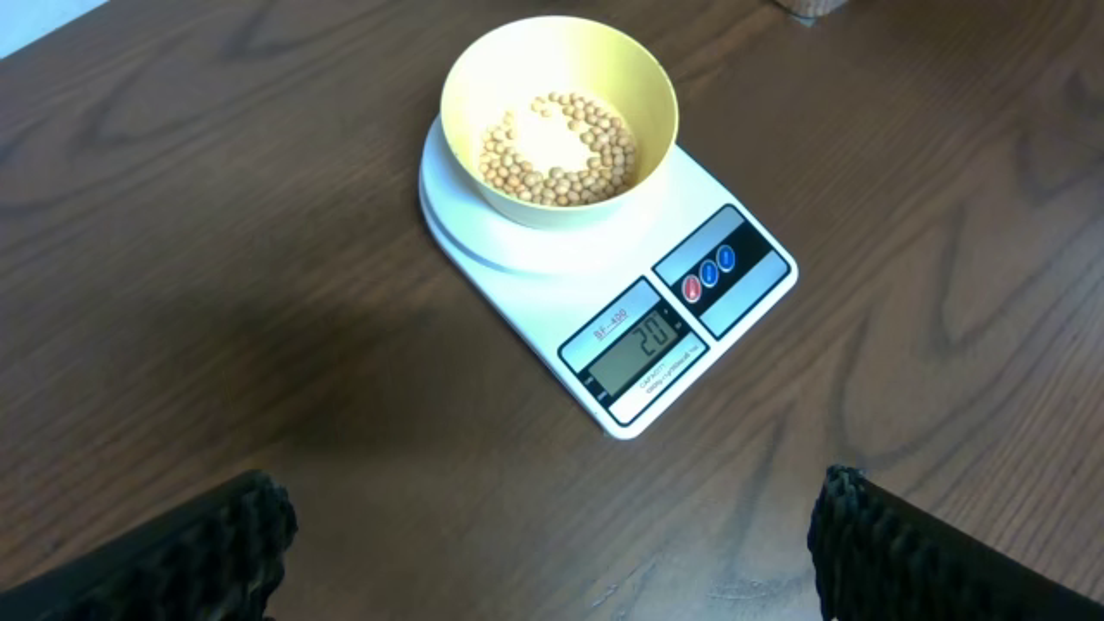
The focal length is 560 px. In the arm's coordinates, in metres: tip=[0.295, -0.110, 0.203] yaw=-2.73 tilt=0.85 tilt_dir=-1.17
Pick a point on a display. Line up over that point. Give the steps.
Display: at (646, 342)
Going straight down, the gripper lands at: (546, 530)
Error right in the image ~ 0.053 m
Error up in the image ~ 0.096 m
Image right, in the arm's axes = (cos(yaw), sin(yaw)) = (cos(-2.73), sin(-2.73)) = (-0.916, -0.400)
Image up, in the arm's axes = (-sin(yaw), cos(yaw)) = (0.400, -0.916)
Move = error right * image right + error up * image up = 0.053 * (-0.916, -0.400) + 0.096 * (0.400, -0.916) = (-0.010, -0.109) m
Goal = tip + move = (0.295, -0.110) + (-0.010, -0.109) = (0.285, -0.219) m
Distance to move = sqrt((-0.010)**2 + (-0.109)**2) = 0.109 m
Lined up already (within 0.02 m)? 0.109 >= 0.02, so no
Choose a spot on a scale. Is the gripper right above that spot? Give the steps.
Scale: at (630, 295)
Going straight down, the gripper lands at: (546, 530)
Error right in the image ~ 0.044 m
Error up in the image ~ 0.121 m
Image right, in the arm's axes = (cos(yaw), sin(yaw)) = (cos(-2.73), sin(-2.73)) = (-0.916, -0.400)
Image up, in the arm's axes = (-sin(yaw), cos(yaw)) = (0.400, -0.916)
Move = error right * image right + error up * image up = 0.044 * (-0.916, -0.400) + 0.121 * (0.400, -0.916) = (0.008, -0.128) m
Goal = tip + move = (0.295, -0.110) + (0.008, -0.128) = (0.303, -0.238) m
Distance to move = sqrt(0.008**2 + (-0.128)**2) = 0.128 m
Lined up (within 0.02 m)? 0.128 >= 0.02, so no
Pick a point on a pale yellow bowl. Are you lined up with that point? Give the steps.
Pale yellow bowl: at (564, 54)
Going straight down, the gripper lands at: (546, 530)
Error right in the image ~ 0.005 m
Error up in the image ~ 0.247 m
Image right, in the arm's axes = (cos(yaw), sin(yaw)) = (cos(-2.73), sin(-2.73)) = (-0.916, -0.400)
Image up, in the arm's axes = (-sin(yaw), cos(yaw)) = (0.400, -0.916)
Move = error right * image right + error up * image up = 0.005 * (-0.916, -0.400) + 0.247 * (0.400, -0.916) = (0.094, -0.228) m
Goal = tip + move = (0.295, -0.110) + (0.094, -0.228) = (0.389, -0.338) m
Distance to move = sqrt(0.094**2 + (-0.228)**2) = 0.247 m
Lined up (within 0.02 m)? 0.247 >= 0.02, so no
